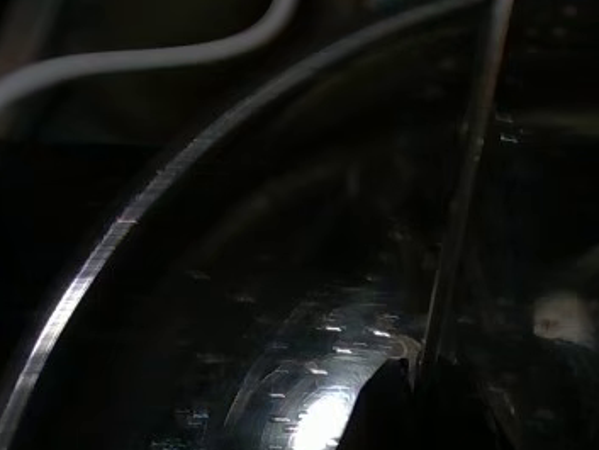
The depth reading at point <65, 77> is 33.9 cm.
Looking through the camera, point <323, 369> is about 15.3 cm away.
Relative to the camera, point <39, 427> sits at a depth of 13.2 cm.
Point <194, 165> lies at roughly 13.3 cm from the camera.
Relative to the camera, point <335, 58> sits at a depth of 13.0 cm.
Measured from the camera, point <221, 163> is 13.6 cm away.
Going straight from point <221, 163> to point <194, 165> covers 0.6 cm.
